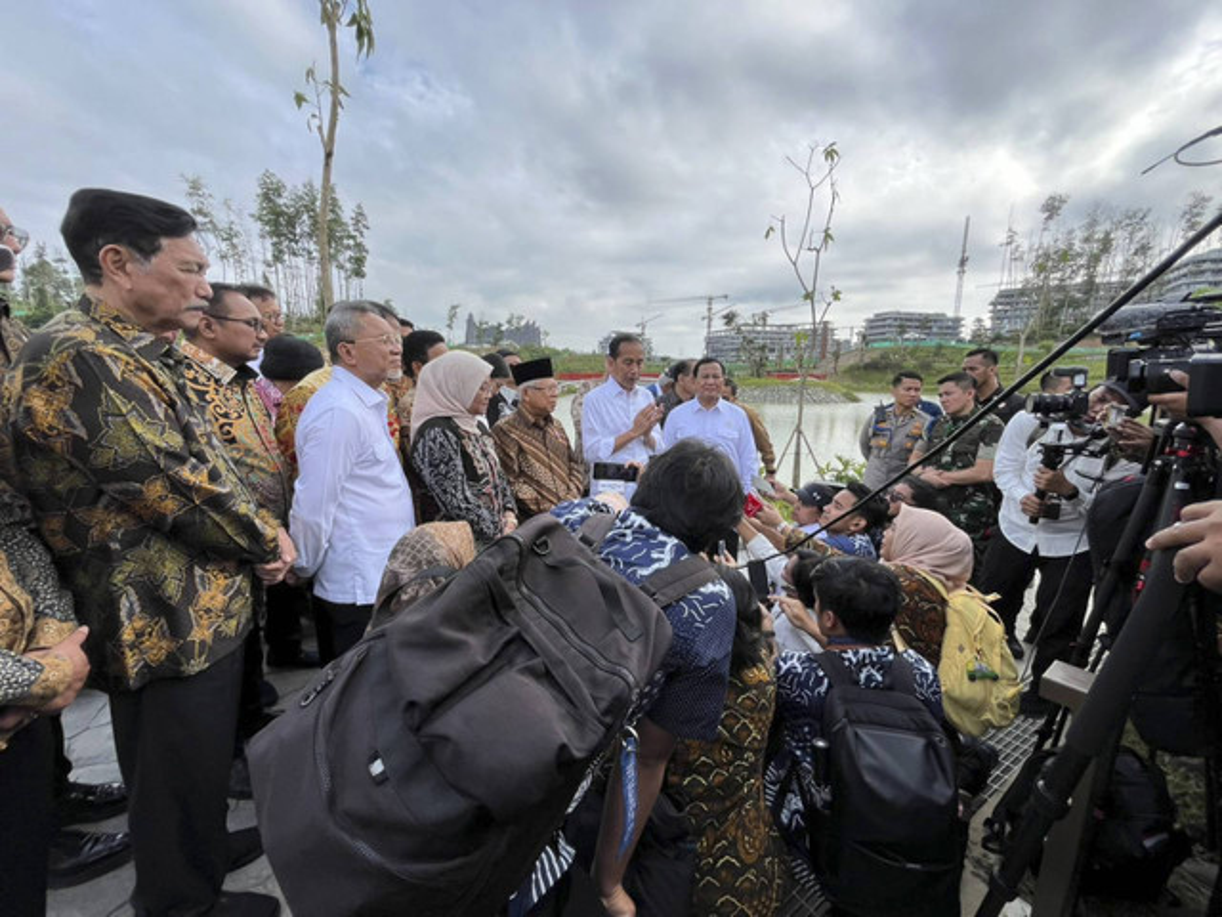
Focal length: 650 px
[request] How far away does the spot at pixel <321, 505> sit from the point where this was shot? Answer in metres.
[reply] About 1.86 meters.
[request] Which sits closer to the camera, the black trousers at <1049, 595> or the batik patterned shirt at <134, 499>, in this frame?
[reply] The batik patterned shirt.
[request] Please tell me whether the spot at pixel <39, 381> or the yellow backpack at <976, 663> is farther from the camera.
[reply] The yellow backpack at <976, 663>.
